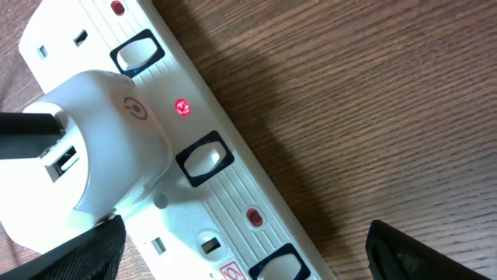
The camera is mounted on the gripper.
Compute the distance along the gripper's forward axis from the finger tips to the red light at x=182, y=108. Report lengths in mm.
~28 millimeters.
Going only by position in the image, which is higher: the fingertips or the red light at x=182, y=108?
The red light at x=182, y=108.
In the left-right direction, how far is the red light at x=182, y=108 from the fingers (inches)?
Left by 1.0 inches.
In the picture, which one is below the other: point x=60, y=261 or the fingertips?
Point x=60, y=261.
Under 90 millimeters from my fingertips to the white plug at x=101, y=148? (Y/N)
Y.
